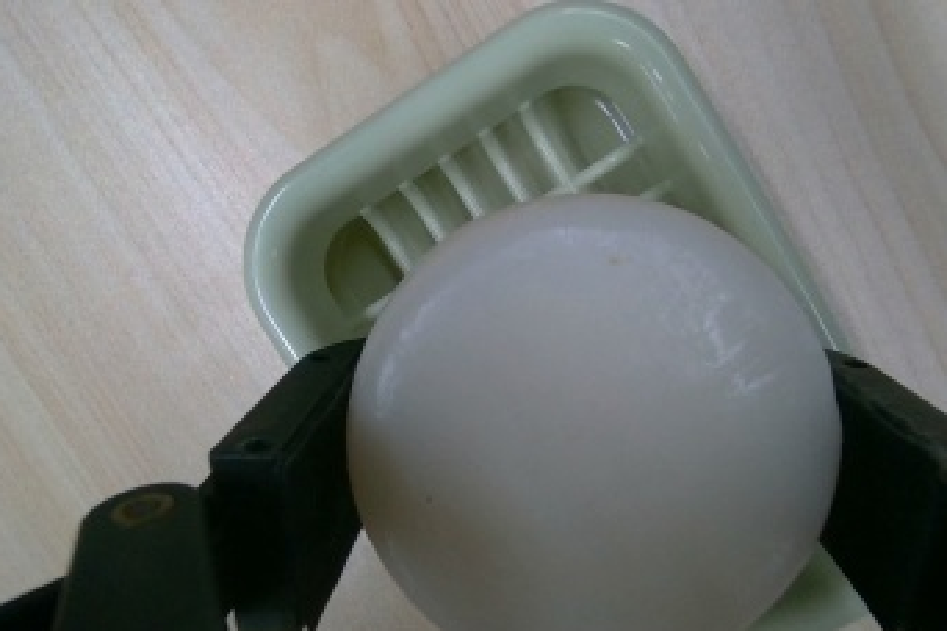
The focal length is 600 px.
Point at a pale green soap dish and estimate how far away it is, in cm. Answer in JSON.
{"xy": [569, 109], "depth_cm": 12.2}
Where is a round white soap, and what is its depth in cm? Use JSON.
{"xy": [593, 430], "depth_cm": 7.1}
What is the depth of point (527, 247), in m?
0.071
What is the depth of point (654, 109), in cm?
9.8
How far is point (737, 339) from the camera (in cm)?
7.1
